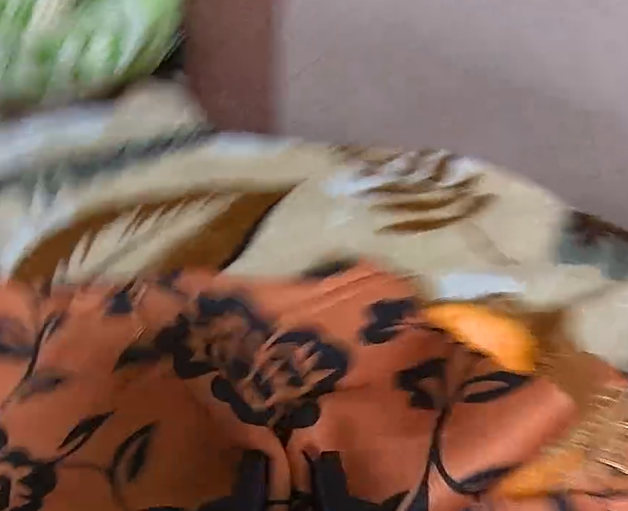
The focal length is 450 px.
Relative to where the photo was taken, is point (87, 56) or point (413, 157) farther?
point (413, 157)

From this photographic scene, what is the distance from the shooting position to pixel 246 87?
0.337 meters

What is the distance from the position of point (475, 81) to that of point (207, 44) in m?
0.208

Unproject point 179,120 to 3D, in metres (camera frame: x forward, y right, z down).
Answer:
(0.352, -0.109, -0.116)

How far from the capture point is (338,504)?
8.5 cm

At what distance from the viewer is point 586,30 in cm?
26.9

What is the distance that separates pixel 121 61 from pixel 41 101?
0.205 feet

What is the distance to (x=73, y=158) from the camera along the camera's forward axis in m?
0.298

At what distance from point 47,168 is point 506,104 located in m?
0.335

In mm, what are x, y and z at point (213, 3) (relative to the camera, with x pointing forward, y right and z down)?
(325, -77, -214)

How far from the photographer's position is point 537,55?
27.8 centimetres

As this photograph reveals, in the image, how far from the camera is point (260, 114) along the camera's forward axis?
0.343 metres

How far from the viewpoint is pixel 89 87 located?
268 mm

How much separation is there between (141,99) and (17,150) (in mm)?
107

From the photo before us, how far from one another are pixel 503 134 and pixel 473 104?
31 millimetres

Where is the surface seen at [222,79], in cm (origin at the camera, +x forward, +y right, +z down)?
(34.1, -7.1, -14.6)

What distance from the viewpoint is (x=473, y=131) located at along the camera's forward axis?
0.309m

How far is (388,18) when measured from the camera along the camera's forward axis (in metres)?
0.291

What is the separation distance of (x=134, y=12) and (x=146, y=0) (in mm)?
21
